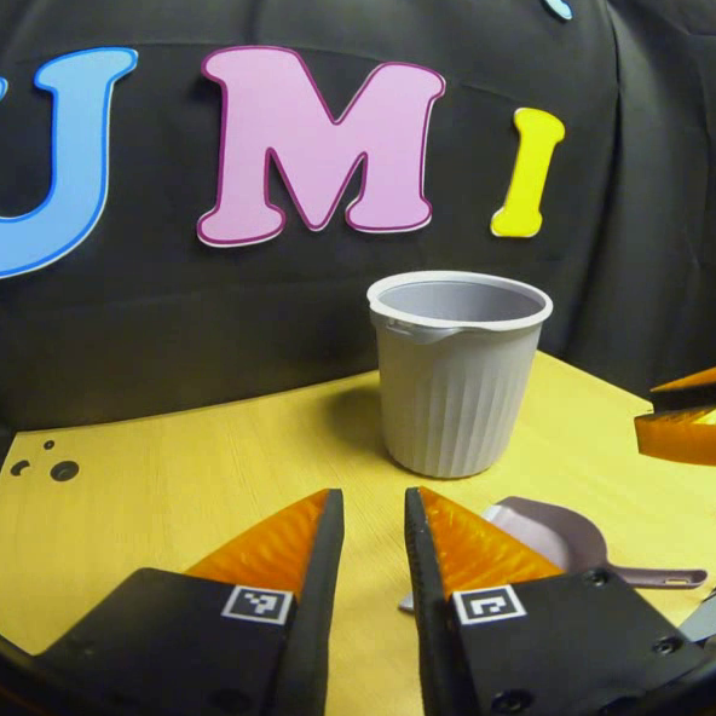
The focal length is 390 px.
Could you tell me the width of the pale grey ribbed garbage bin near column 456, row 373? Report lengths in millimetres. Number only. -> 181
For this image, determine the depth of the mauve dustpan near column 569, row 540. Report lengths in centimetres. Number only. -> 33.2
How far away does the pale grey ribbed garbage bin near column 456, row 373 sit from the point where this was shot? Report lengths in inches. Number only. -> 16.2
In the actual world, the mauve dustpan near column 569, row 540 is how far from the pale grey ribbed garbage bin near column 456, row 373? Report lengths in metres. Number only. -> 0.269
